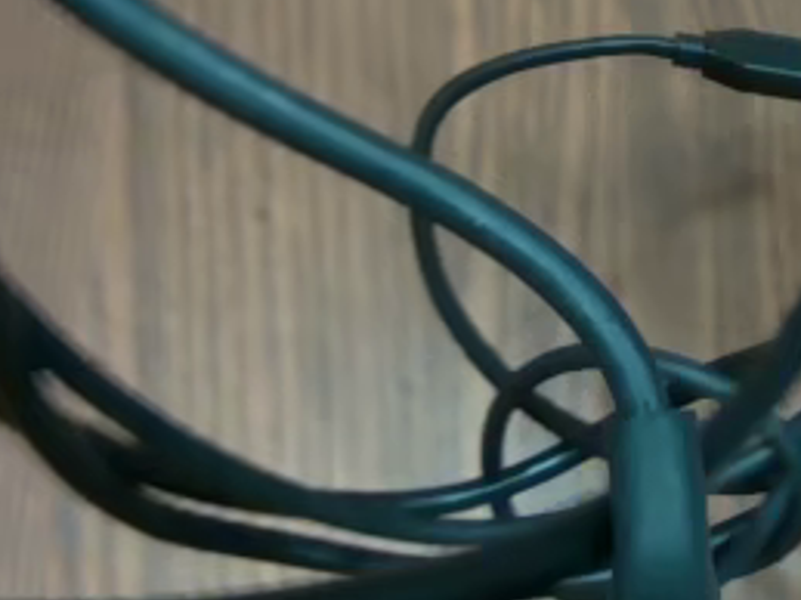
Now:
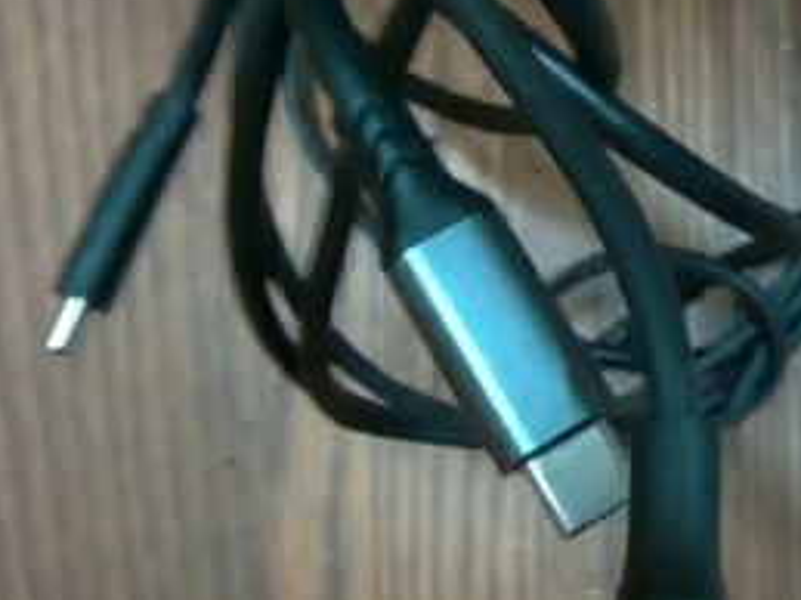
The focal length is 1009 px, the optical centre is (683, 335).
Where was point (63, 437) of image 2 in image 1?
out of view
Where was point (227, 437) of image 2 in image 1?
out of view
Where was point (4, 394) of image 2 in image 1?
out of view
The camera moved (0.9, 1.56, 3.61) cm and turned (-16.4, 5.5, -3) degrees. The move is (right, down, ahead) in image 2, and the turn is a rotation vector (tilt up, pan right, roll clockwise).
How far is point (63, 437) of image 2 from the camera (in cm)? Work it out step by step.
Same point in image 1: out of view, so can't triangulate
Estimated depth ≈ 22.3 cm
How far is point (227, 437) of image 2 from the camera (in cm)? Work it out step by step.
Same point in image 1: out of view, so can't triangulate
Estimated depth ≈ 22.1 cm
